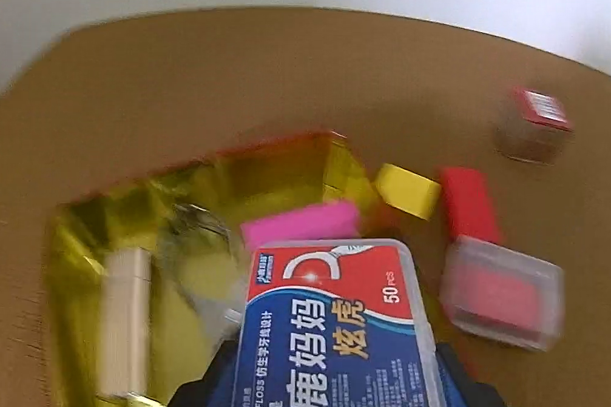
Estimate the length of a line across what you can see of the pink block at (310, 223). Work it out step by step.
True size: about 5.8 cm
Edges: (242, 232), (360, 217)
Size in the image = sqrt((360 - 242)^2 + (232 - 217)^2) = 119 px
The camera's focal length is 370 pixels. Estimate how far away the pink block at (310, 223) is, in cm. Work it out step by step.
Depth = focal length * true size / size in the image = 370 * 5.8 / 119 = 18.0 cm
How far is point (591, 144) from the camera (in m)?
0.281
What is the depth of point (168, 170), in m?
0.173
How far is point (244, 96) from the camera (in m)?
0.272
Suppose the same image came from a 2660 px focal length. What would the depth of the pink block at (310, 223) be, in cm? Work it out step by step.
Depth = focal length * true size / size in the image = 2660 * 5.8 / 119 = 129.6 cm
